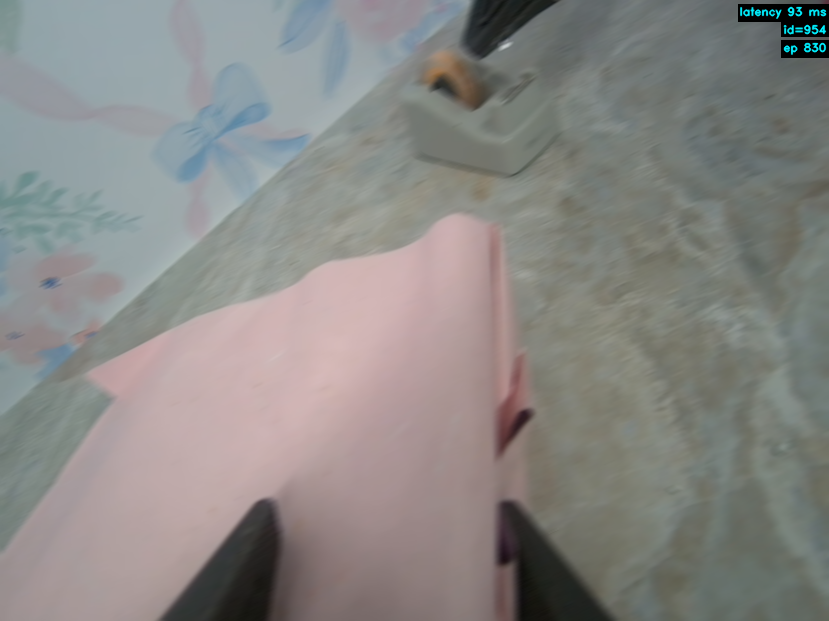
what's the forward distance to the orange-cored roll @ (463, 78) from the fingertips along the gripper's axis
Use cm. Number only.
23.9
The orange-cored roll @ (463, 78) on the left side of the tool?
No.
